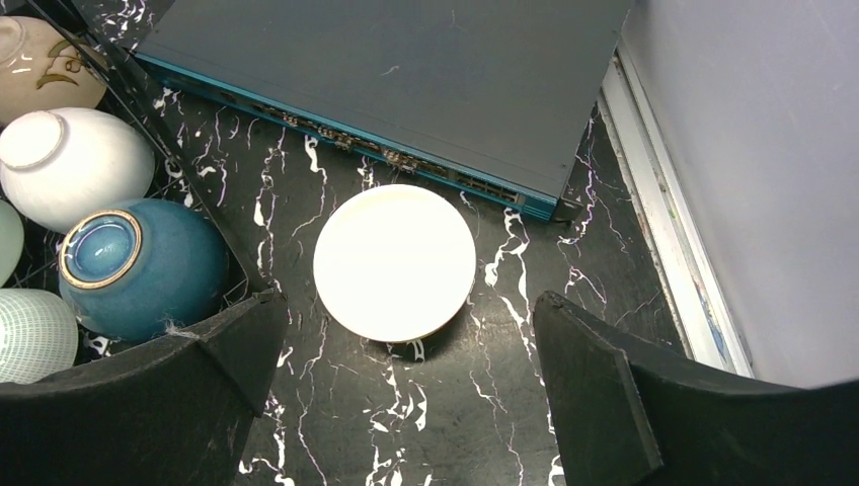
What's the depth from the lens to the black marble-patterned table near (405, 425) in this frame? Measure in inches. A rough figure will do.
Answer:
About 14in.
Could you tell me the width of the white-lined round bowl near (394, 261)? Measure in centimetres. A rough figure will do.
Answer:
About 12cm.
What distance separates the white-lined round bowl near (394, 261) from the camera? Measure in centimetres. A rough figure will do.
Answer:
About 32cm.
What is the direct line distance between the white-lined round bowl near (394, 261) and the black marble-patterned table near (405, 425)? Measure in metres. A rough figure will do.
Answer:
About 0.13m.
